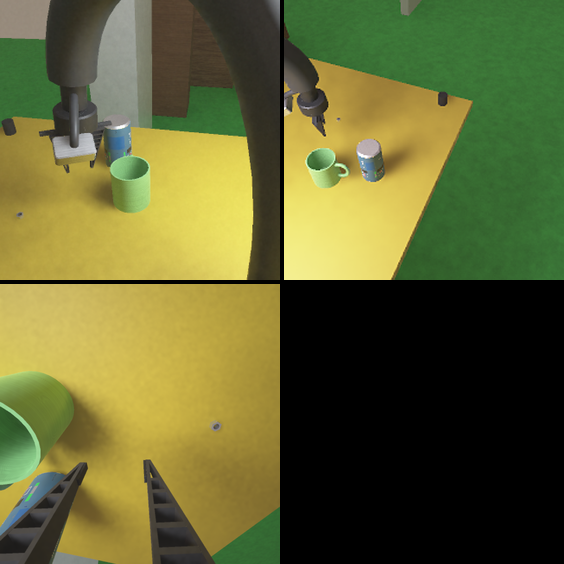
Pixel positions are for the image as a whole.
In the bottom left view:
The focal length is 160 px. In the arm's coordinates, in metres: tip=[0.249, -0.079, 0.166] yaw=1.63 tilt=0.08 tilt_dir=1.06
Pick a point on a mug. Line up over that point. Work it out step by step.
Mug: at (39, 416)
Where the gripper would land: (119, 412)
Offset right in the image ≈ -0.057 m
Offset up in the image ≈ 0.029 m (measured in the arm's xy plane; from this camera angle, the point appears below the landing spot)
Image right, in the arm's axes = (cos(yaw), sin(yaw)) = (cos(1.63), sin(1.63)) = (-0.059, 0.998)
Image up, in the arm's axes = (-sin(yaw), cos(yaw)) = (-0.998, -0.059)
Move = offset right × image right + offset up × image up = -0.057 × (-0.059, 0.998) + 0.029 × (-0.998, -0.059) = (-0.026, -0.059) m
Goal = tip + move = (0.249, -0.079) + (-0.026, -0.059) = (0.223, -0.138) m
Distance to move = √((-0.026)² + (-0.059)²) = 0.064 m
Lined up before the move (within 0.02 m)? 0.064 ≥ 0.02, so no
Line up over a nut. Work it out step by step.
Nut: at (216, 427)
Where the gripper would land: (119, 412)
Offset right in the image ≈ 0.133 m
Offset up in the image ≈ -0.030 m
Image right, in the arm's axes = (cos(yaw), sin(yaw)) = (cos(1.63), sin(1.63)) = (-0.059, 0.998)
Image up, in the arm's axes = (-sin(yaw), cos(yaw)) = (-0.998, -0.059)
Move = offset right × image right + offset up × image up = 0.133 × (-0.059, 0.998) + (-0.030) × (-0.998, -0.059) = (0.022, 0.135) m
Goal = tip + move = (0.249, -0.079) + (0.022, 0.135) = (0.271, 0.056) m
Distance to move = √(0.022² + 0.135²) = 0.137 m
Lined up before the move (within 0.02 m)? 0.137 ≥ 0.02, so no
